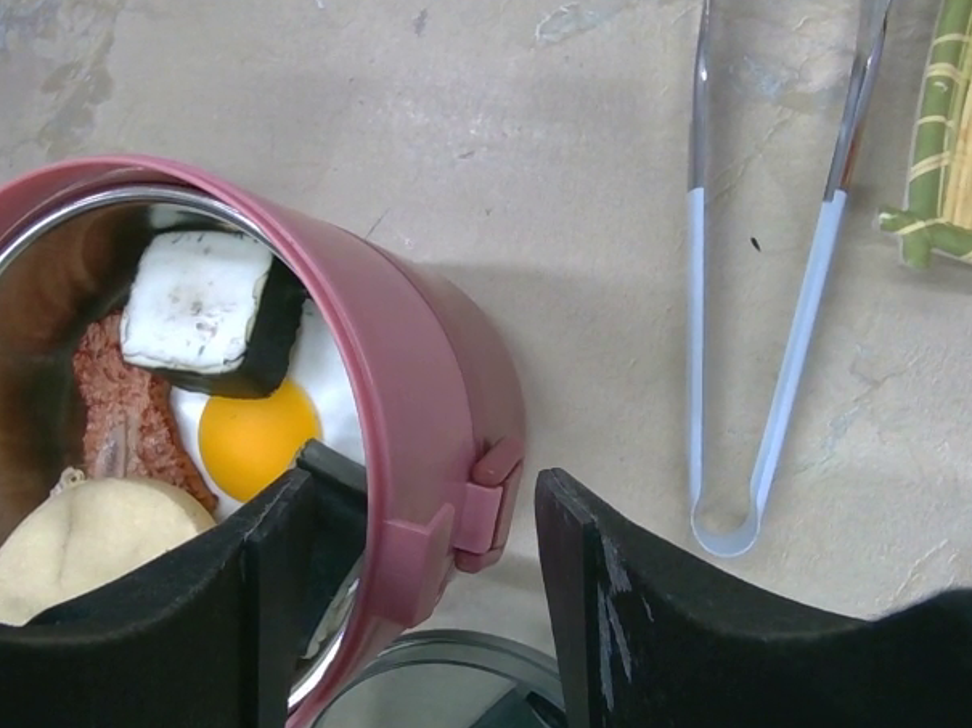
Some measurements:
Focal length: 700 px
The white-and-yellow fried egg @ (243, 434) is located 7 centimeters from the end effector's fingertips.
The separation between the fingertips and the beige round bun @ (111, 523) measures 8 centimeters.
